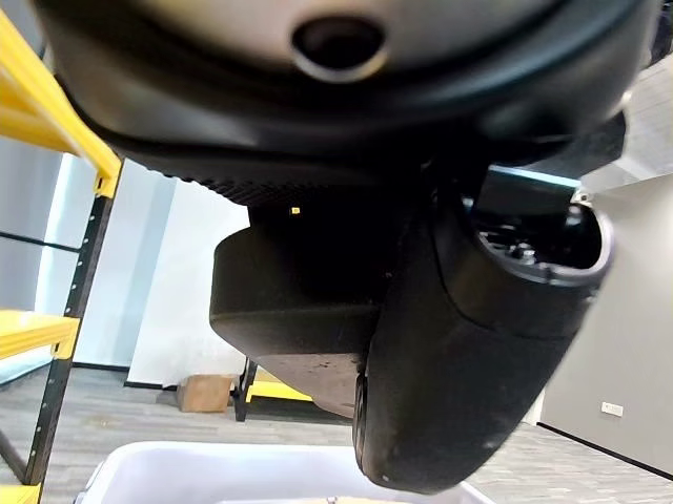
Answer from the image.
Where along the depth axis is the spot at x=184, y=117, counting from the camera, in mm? Approximately 52 mm
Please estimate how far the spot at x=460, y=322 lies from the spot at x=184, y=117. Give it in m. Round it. Approximately 0.06 m
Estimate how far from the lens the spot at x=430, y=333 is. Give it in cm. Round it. Approximately 7 cm
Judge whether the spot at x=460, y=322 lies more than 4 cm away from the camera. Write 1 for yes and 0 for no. 1
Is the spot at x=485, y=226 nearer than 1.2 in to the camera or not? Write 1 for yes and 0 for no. 0
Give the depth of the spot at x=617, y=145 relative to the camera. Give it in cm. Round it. Approximately 6 cm
